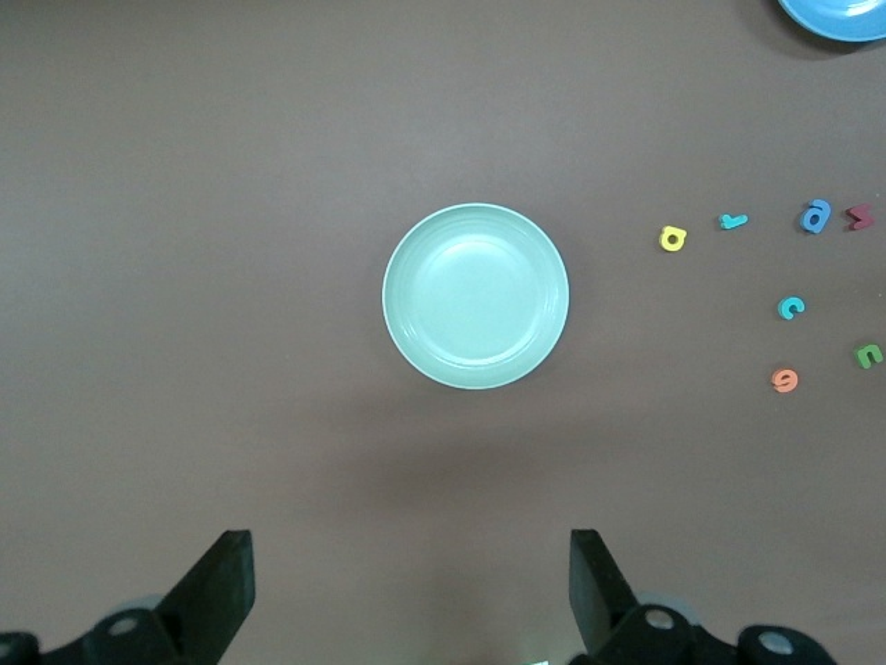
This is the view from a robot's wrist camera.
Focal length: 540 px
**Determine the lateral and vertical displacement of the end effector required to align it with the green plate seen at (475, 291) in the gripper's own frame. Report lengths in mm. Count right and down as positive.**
[40, -76]

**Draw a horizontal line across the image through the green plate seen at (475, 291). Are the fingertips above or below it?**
below

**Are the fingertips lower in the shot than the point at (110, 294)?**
yes

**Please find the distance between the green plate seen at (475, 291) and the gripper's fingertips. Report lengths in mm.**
440

